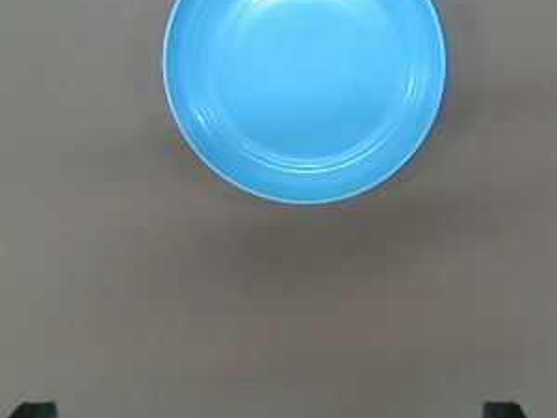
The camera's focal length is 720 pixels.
1. Tell me the distance from the camera to the spot at (353,359). A rough figure will do.
59 cm
2. For this image, determine the depth of the spot at (372,75). A rough figure will do.
51 cm
3. distance camera the spot at (544,138)
A rough figure will do.
52 cm
4. Please estimate how far the spot at (108,121) lies from the spot at (372,75). A rough figure will do.
20 cm
